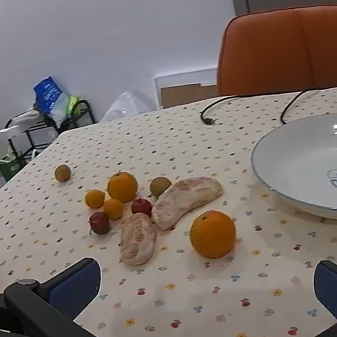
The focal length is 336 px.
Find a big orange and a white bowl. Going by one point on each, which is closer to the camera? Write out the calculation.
Big orange: at (212, 234), depth ≈ 28.7 cm
White bowl: at (290, 141), depth ≈ 40.6 cm
Depths: 28.7 < 40.6
Closer to the camera: big orange
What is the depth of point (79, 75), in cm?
193.6
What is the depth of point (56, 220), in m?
0.41
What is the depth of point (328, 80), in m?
0.74
